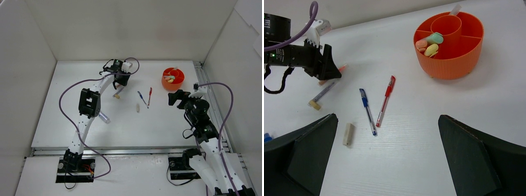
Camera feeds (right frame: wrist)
Relative to where the hand is now, is the blue pen located at (367, 112) left or right? Use a full sentence.
With the gripper as reference, the blue pen located at (367, 112) sits to the left.
Relative to where the hand is now, is the orange pot located at (454, 64) left or right? Use a full sentence.
With the gripper as reference, the orange pot located at (454, 64) sits to the right.
How much reach is still needed along the approach axis to get level with the blue pen located at (367, 112)? Measure in millimeters. Use a full sentence.
The forward distance from the fingertips along the gripper's pointing direction to the blue pen located at (367, 112) is 178mm.
How far ahead of the fingertips, in the direction they point, is the orange pot located at (454, 64)? Measure in millimeters. Use a full sentence.
The gripper's remaining advance to be level with the orange pot located at (454, 64) is 198mm.
